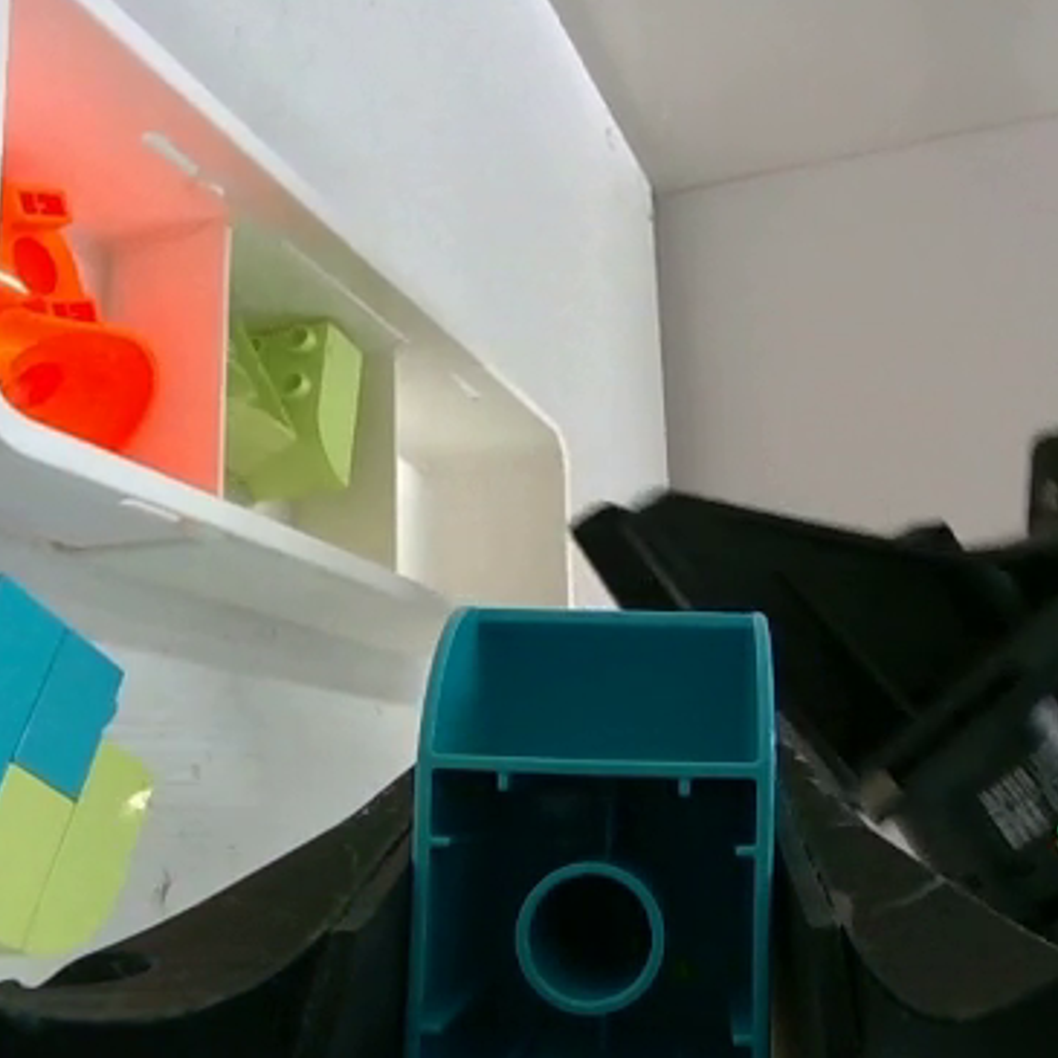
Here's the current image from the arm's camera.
[request] What is the depth value of the teal block located at column 73, row 711?
(a) 13 cm
(b) 24 cm
[reply] b
[request] What's your best estimate of how long the teal block located at column 73, row 711 is?
[reply] 3 cm
[request] Please estimate how far the yellow-green block located at column 85, row 879 lies from the white three-compartment tray located at column 189, row 227.
(a) 16 cm
(b) 4 cm
(c) 8 cm
[reply] a
